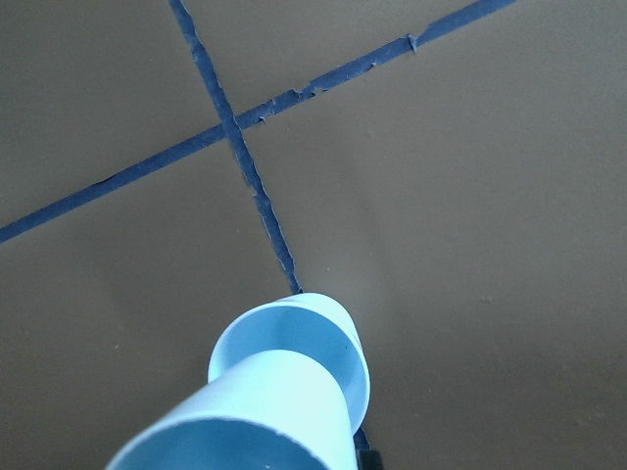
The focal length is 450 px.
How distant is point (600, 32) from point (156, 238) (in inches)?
11.94

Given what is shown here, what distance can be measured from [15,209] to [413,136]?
0.919ft

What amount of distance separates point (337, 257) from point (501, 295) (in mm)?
104

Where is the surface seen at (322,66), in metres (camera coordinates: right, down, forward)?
(0.005, -0.106, 0.286)

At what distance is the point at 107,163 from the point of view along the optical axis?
309 millimetres

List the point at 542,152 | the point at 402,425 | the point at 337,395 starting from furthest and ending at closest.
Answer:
the point at 402,425
the point at 542,152
the point at 337,395

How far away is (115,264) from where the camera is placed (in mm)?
313

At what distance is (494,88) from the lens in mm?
273

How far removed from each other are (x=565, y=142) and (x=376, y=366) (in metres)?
0.180

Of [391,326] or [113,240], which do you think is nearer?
[391,326]

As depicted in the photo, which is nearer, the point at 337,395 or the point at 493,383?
the point at 337,395

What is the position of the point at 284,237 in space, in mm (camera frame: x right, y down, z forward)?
(-20, 3, 296)

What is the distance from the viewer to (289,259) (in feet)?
0.972

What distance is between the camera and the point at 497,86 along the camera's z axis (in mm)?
273

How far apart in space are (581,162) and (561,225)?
39mm

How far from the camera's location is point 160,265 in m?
0.308

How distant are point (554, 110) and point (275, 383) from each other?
0.781 feet

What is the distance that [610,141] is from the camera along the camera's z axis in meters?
0.266

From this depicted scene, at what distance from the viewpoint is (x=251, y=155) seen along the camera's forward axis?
29.6 cm

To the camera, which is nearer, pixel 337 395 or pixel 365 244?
pixel 337 395

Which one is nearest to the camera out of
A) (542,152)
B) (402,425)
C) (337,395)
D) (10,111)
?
(337,395)

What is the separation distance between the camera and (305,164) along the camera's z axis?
0.291 m

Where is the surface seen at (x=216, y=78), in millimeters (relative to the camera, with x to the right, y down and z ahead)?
(-65, -101, 296)
